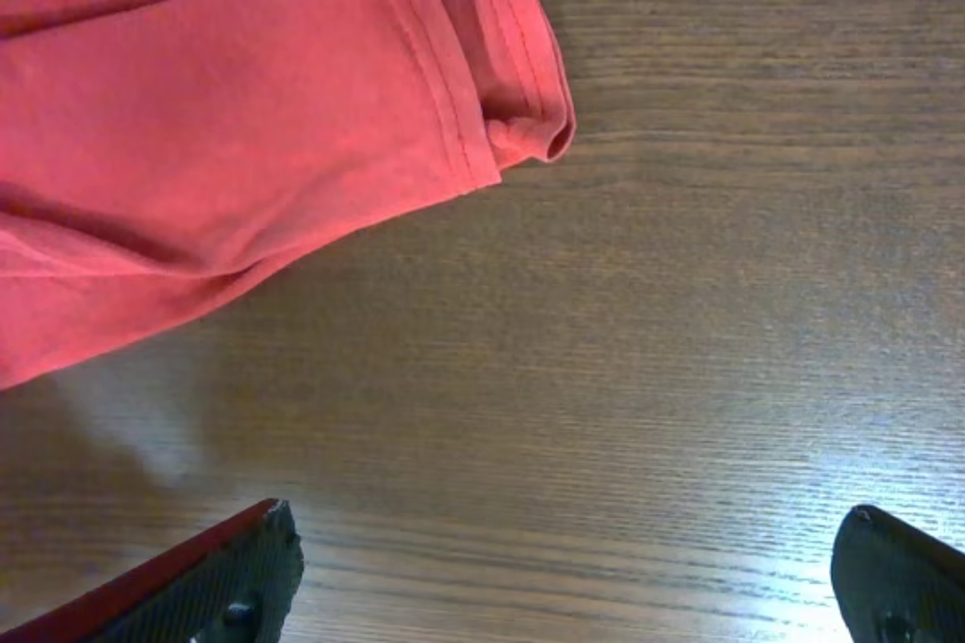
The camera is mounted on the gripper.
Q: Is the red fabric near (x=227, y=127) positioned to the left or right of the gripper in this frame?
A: Left.
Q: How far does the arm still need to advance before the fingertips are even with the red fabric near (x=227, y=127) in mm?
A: Roughly 142 millimeters.
